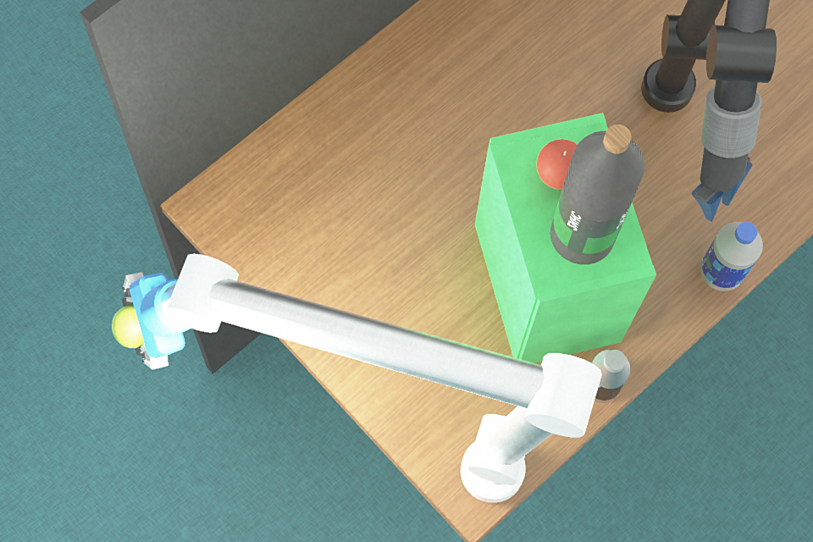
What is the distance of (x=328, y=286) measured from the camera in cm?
233.4

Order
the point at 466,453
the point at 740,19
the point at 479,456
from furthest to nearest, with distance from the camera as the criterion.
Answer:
the point at 466,453, the point at 479,456, the point at 740,19

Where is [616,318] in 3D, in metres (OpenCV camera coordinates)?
(0.301, 0.067, 2.181)

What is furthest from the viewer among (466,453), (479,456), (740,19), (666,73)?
(666,73)

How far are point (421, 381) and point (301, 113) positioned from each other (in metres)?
0.483

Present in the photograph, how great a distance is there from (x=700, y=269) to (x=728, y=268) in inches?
3.83

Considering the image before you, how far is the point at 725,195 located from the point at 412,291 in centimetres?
54.6

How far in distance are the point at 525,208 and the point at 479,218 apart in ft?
0.855

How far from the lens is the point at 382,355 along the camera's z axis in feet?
5.999

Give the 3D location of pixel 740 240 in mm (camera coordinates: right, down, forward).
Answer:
(484, -44, 2207)

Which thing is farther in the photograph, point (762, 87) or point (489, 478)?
point (762, 87)

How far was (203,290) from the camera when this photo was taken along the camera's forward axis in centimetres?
190.0

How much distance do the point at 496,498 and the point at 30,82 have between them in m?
1.780

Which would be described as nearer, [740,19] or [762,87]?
[740,19]

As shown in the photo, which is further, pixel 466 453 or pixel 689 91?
pixel 689 91

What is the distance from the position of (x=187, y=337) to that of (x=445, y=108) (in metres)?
1.065

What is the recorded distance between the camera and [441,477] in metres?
2.237

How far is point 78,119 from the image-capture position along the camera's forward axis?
3.439 metres

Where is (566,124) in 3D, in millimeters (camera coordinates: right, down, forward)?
(222, -203, 2102)

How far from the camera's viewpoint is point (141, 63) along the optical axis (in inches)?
78.19

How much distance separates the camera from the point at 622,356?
2168 millimetres

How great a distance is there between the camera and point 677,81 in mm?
2381

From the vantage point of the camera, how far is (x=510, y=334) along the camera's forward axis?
2.283 metres
